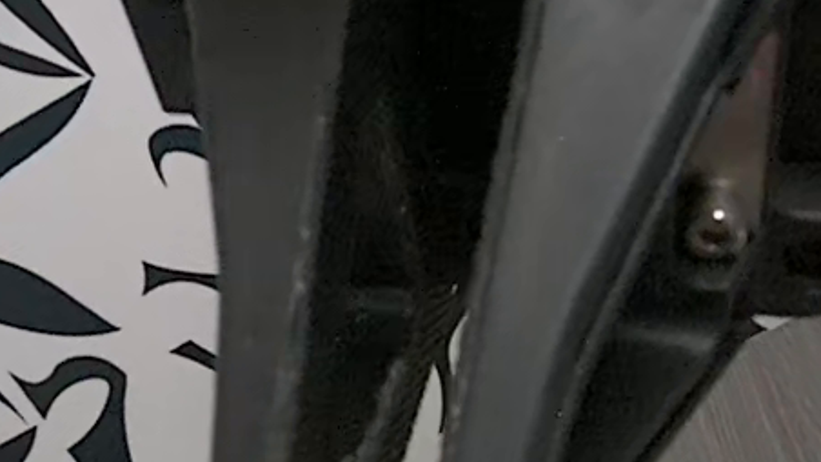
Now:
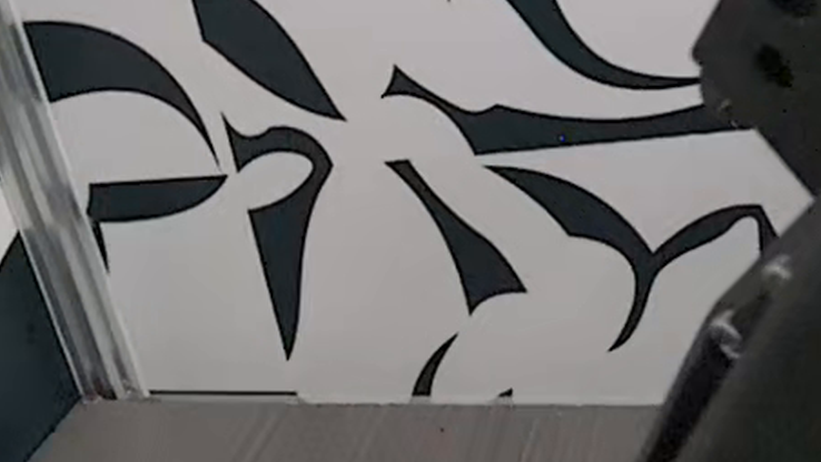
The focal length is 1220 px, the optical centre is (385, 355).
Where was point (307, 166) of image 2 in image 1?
[104, 386]
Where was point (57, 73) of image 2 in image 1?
out of view
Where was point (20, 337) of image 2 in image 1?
out of view
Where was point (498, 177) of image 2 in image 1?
hidden
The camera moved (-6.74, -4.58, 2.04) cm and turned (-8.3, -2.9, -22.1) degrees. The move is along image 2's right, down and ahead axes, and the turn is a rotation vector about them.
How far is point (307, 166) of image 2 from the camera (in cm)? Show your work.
Match in image 1: (104, 386)
Lens distortion: small, but non-square pixels can throw off triangulation
Depth ≈ 77.9 cm
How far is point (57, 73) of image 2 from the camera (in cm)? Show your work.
Match in image 1: out of view, so can't triangulate
Depth ≈ 80.5 cm
